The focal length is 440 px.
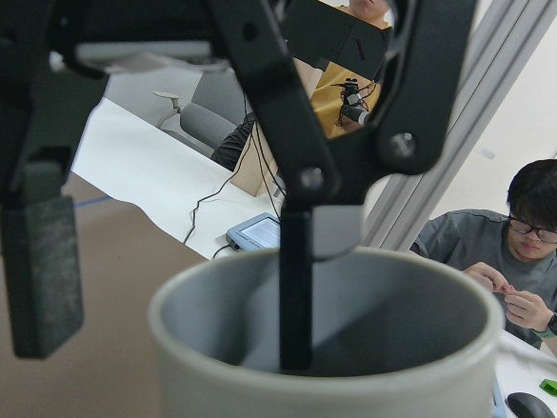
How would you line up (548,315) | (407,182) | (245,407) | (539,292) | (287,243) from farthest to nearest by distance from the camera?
(539,292)
(548,315)
(407,182)
(287,243)
(245,407)

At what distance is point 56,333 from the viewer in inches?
4.81

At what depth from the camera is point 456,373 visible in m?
0.086

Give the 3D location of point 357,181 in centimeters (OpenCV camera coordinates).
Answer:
(1.9, -0.7, 10.4)

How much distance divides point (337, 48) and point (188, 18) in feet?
3.588

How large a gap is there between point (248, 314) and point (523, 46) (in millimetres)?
440

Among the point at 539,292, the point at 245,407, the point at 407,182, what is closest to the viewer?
the point at 245,407

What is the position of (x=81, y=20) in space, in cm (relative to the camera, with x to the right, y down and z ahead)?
(-4.4, -4.2, 9.7)

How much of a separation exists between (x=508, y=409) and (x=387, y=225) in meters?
0.582

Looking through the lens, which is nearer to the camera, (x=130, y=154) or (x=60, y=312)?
(x=60, y=312)

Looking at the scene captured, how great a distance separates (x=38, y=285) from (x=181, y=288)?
36mm

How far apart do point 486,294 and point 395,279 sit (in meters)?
0.029

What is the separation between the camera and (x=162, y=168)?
3.846ft

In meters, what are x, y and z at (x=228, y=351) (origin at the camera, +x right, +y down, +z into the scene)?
(-0.016, 0.044, 0.137)

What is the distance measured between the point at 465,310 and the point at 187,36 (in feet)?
0.322

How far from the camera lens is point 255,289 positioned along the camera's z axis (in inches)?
5.59

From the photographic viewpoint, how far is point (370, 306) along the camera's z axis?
0.141m

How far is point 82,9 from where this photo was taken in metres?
0.096

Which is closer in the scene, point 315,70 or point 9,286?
point 9,286

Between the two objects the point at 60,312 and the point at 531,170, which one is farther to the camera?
the point at 531,170

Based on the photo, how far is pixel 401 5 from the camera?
0.094 metres

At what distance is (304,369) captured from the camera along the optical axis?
109mm

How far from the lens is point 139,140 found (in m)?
1.291
